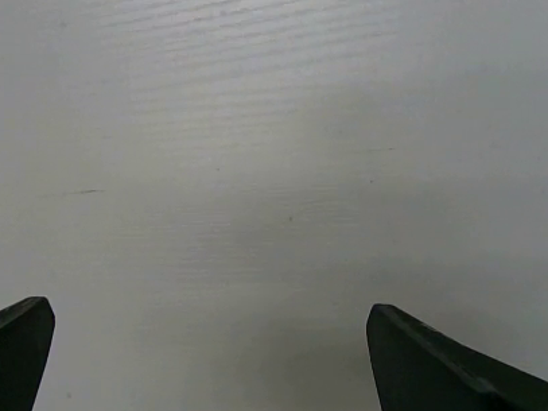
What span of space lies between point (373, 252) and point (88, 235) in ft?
0.48

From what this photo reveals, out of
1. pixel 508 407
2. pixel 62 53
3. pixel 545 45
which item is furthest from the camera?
pixel 62 53

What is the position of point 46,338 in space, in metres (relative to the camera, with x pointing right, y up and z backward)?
(-0.063, -0.037, -0.139)

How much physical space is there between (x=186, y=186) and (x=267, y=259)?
54 millimetres

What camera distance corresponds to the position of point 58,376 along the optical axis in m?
0.28

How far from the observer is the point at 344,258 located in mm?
257

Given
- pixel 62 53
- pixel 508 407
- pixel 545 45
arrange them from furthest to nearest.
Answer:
1. pixel 62 53
2. pixel 545 45
3. pixel 508 407

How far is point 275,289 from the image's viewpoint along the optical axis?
263 millimetres

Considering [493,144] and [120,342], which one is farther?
[120,342]

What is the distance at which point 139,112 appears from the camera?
258 millimetres

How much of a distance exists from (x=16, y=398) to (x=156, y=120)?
0.17 metres

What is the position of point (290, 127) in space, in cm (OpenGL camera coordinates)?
(0.7, 3.6, -25.1)

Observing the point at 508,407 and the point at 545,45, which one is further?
the point at 545,45

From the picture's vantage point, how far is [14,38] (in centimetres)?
25.9

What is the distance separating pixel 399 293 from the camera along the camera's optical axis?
0.26 meters

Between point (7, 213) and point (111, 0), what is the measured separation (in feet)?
0.40

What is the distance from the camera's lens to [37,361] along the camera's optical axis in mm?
131

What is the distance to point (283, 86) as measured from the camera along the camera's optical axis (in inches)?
9.81

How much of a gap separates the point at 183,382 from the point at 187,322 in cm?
3.5

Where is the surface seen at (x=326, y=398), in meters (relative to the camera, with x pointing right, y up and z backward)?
(0.027, -0.100, -0.269)

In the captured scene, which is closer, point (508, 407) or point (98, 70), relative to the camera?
point (508, 407)

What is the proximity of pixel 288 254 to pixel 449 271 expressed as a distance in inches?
2.98

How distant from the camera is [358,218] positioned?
0.25 meters
